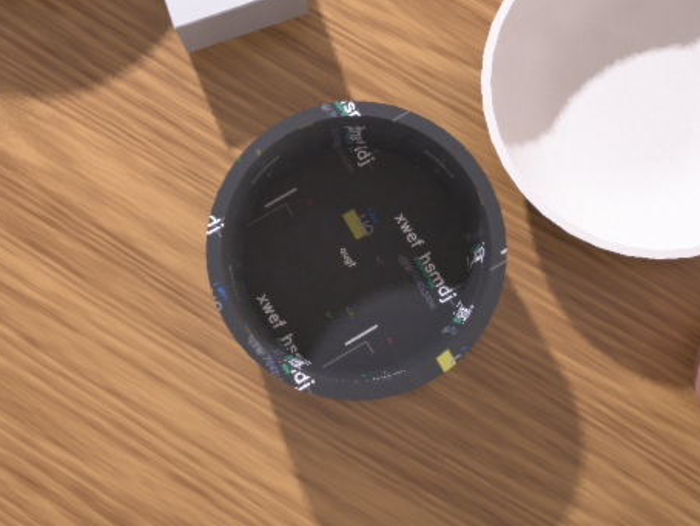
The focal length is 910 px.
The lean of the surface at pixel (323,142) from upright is 7°.
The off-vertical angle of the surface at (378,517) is 90°.
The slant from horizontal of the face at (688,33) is 23°.
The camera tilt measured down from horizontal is 85°.
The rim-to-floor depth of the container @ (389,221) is 4 cm.
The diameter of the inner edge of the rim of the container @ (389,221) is 8 cm.
